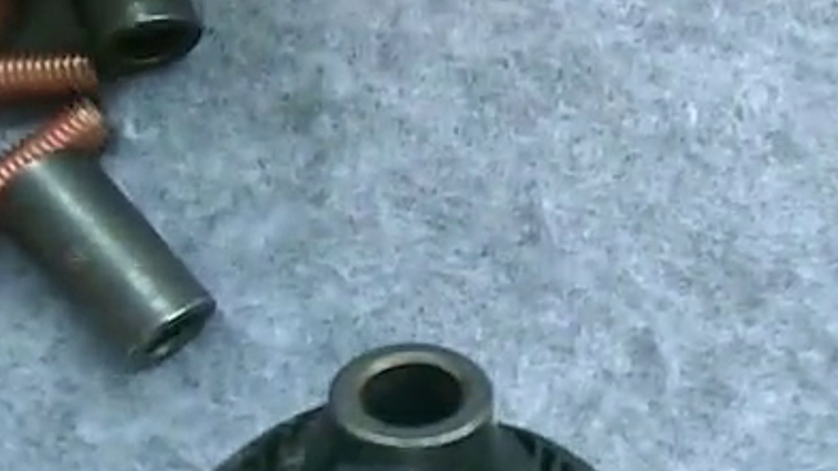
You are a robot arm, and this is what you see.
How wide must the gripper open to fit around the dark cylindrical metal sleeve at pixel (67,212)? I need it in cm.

1.6 cm

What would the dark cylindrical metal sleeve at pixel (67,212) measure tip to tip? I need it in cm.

3.7 cm

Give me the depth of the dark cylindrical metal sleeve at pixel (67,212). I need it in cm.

15.2 cm

